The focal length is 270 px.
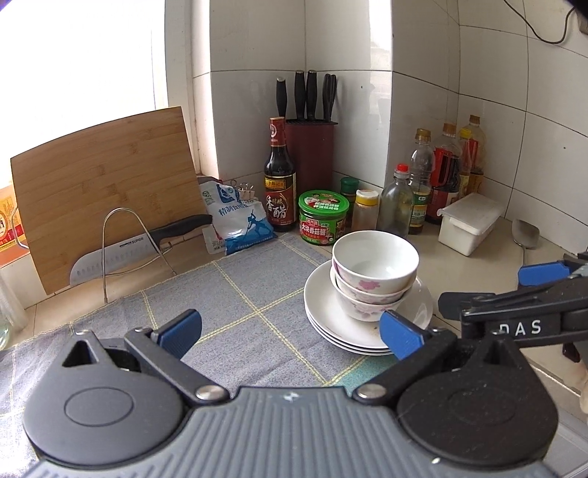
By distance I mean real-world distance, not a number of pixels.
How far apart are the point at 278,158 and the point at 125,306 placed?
39.6 cm

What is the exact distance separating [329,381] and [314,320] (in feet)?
0.250

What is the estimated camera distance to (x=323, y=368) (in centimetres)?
30.9

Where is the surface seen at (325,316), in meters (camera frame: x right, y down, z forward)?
(0.045, 0.092, 0.351)

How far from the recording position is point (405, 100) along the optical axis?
0.468 metres

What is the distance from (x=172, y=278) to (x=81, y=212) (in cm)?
20.5

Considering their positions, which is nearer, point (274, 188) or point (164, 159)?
point (164, 159)

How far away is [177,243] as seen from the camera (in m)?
0.565

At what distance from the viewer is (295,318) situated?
1.247 ft

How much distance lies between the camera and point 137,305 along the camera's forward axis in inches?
15.70

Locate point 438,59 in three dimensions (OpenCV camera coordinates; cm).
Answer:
(37.6, -47.6, 49.7)

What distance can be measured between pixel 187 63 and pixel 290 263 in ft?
1.651

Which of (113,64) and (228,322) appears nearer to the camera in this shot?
(228,322)

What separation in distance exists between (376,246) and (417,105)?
0.378 meters

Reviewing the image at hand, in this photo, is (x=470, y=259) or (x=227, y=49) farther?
(x=470, y=259)

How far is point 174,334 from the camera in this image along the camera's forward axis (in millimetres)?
109

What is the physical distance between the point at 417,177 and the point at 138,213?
554 mm

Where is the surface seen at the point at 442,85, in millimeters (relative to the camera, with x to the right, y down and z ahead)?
(397, -424, 546)

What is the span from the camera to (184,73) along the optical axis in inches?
19.54

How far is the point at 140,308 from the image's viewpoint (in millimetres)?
391

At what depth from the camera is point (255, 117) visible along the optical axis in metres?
0.560
